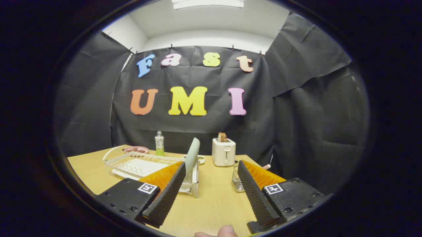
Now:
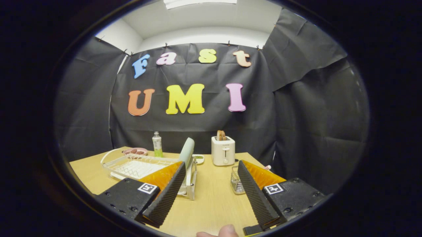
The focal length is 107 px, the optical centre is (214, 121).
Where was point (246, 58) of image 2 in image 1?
[249, 63]
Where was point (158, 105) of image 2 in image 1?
[161, 106]
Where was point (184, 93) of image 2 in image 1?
[187, 95]
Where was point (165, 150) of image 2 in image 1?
[166, 150]
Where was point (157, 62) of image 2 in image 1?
[161, 62]
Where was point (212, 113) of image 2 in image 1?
[213, 116]
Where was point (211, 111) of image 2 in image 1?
[213, 113]
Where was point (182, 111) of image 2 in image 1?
[185, 112]
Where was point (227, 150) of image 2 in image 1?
[228, 152]
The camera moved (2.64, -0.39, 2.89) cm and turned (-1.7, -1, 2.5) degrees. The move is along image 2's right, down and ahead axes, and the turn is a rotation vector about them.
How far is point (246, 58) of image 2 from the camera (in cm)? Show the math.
Match in image 1: (249, 63)
Lens distortion: too large to triangulate
Estimated depth ≈ 99.1 cm
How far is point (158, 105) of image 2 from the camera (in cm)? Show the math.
Match in image 1: (161, 106)
Lens distortion: too large to triangulate
Estimated depth ≈ 86.3 cm
